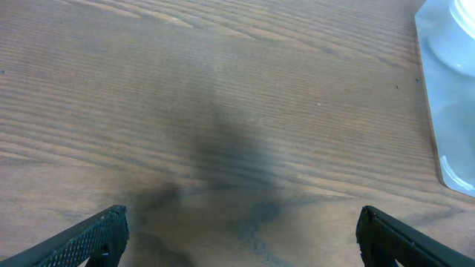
Compute the distance along the gripper's forward axis from the finger tips to the white cup at <453, 35>.
253 millimeters
In the wrist-mounted camera's picture, how far above or below the tool's aim does the white cup at <453, 35> appear?
Up: 51 millimeters
Right or left: which way to slide the gripper toward the white cup at <453, 35>?
Right
